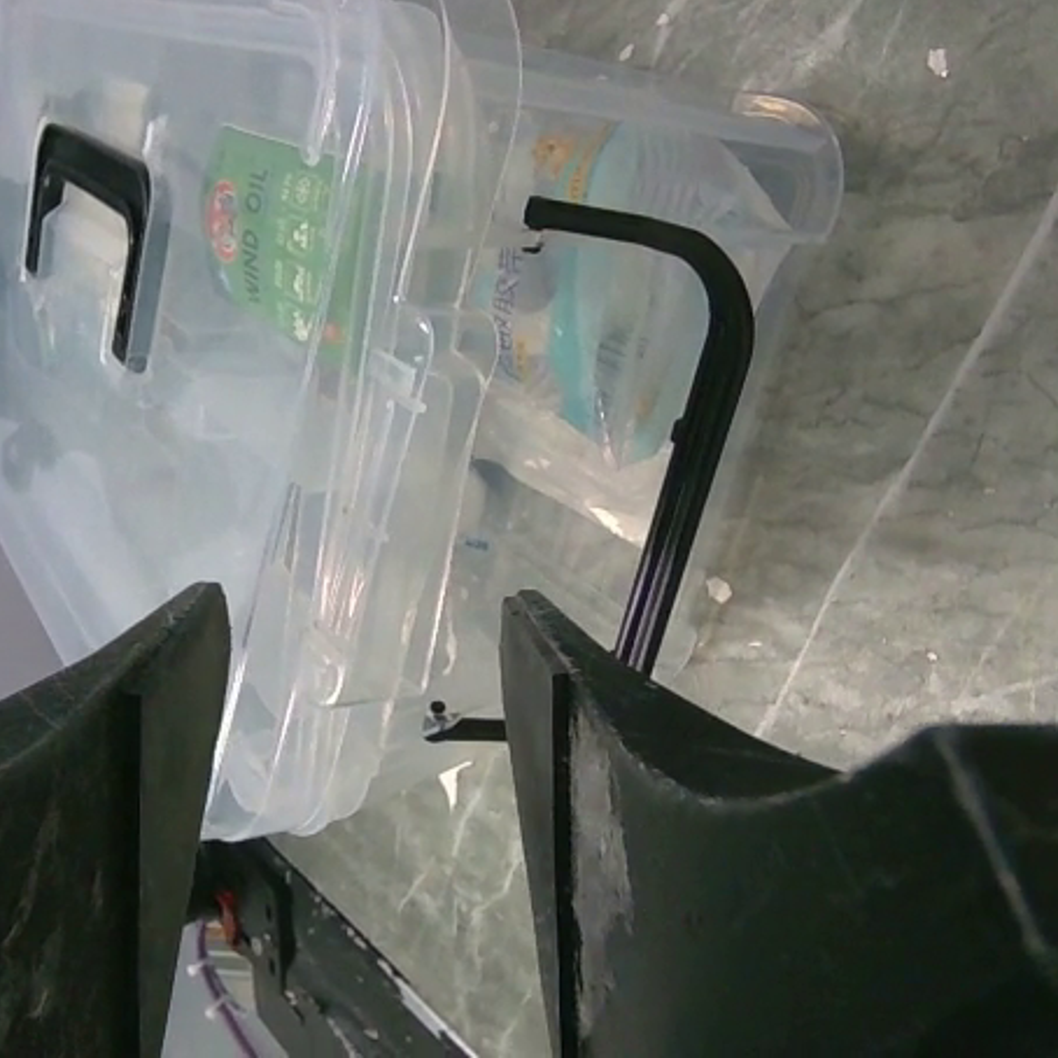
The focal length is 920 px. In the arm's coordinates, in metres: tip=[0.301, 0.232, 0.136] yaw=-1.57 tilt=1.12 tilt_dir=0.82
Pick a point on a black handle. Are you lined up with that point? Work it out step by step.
Black handle: at (73, 159)
Going straight down, the gripper lands at: (415, 588)
Gap right in the picture ≈ -0.117 m
Gap up in the picture ≈ 0.080 m
Picture right, in the arm's axes = (cos(yaw), sin(yaw)) = (cos(-1.57), sin(-1.57)) = (0.001, -1.000)
Picture up, in the arm's axes = (-sin(yaw), cos(yaw)) = (1.000, 0.001)
Move = gap right * picture right + gap up * picture up = -0.117 * (0.001, -1.000) + 0.080 * (1.000, 0.001) = (0.080, 0.117) m
Goal = tip + move = (0.301, 0.232) + (0.080, 0.117) = (0.381, 0.349) m
Distance to move = sqrt(0.080^2 + 0.117^2) = 0.142 m
Lined up (within 0.02 m)? 0.142 >= 0.02, so no
